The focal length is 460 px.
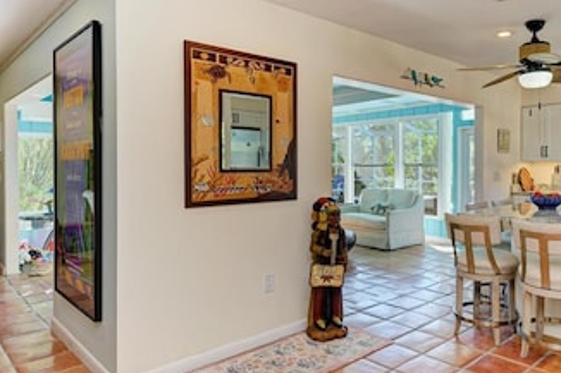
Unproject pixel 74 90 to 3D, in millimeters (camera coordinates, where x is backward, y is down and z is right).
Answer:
(-3339, -643, -1275)

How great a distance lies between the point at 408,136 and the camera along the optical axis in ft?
25.1

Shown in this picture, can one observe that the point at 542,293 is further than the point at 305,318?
No

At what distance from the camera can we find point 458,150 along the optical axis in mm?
6970

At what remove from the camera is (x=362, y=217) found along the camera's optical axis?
6.69m

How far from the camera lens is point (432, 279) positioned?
4.76 metres

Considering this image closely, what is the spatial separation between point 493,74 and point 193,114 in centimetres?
393

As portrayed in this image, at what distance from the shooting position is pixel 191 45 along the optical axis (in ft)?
9.78

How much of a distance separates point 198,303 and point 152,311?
0.93 ft

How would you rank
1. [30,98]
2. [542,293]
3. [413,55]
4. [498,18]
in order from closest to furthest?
[542,293], [498,18], [413,55], [30,98]

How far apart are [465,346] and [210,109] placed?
7.67 feet

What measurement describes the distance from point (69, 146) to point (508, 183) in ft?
16.2

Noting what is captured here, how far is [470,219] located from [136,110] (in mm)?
2210

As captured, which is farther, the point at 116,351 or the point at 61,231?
the point at 61,231

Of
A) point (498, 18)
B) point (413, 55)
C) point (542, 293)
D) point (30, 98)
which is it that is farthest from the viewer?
point (30, 98)

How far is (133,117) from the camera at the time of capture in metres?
2.85

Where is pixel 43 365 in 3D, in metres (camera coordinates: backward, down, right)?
(-3.43, 1.12, -1.43)

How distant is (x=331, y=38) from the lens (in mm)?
3655

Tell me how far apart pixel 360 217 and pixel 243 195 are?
377cm

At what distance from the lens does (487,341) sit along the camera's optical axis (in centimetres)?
309

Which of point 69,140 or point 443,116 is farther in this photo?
point 443,116

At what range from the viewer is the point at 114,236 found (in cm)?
288

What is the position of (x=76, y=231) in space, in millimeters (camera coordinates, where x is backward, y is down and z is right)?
(-3412, 275, -1264)
